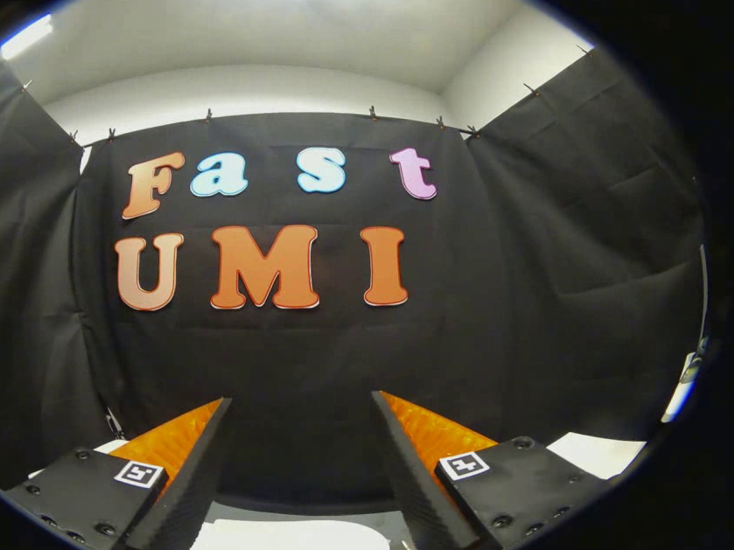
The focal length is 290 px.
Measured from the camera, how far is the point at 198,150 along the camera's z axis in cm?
104.8

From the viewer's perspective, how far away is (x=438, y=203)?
1259 millimetres

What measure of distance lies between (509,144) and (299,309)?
1498mm

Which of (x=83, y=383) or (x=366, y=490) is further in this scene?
(x=366, y=490)

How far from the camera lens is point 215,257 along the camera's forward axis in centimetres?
91.7

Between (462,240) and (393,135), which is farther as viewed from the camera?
(393,135)

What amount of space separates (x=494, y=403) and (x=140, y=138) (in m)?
2.263

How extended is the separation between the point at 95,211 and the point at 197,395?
105.8cm

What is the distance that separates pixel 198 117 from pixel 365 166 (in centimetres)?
102.7

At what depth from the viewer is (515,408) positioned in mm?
992

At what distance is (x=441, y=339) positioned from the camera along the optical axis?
1.076 meters

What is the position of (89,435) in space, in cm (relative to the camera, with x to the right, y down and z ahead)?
(-106.8, 77.5, 54.5)

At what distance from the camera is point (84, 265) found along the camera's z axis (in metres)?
0.764

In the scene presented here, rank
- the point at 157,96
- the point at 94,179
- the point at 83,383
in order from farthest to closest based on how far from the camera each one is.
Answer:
the point at 157,96 > the point at 94,179 > the point at 83,383

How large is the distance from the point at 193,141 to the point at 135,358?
1.186 metres

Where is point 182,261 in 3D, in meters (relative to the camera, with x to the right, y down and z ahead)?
(-0.663, -0.066, 0.886)

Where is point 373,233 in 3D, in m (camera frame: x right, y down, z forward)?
(0.028, -0.186, 1.105)

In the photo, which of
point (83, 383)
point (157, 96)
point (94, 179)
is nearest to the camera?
point (83, 383)

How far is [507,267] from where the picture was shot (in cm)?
119.6

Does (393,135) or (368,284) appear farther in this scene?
(393,135)

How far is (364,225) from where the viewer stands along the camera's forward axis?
110.6 centimetres

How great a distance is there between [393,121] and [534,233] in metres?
1.014

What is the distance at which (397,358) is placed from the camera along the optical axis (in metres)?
1.015
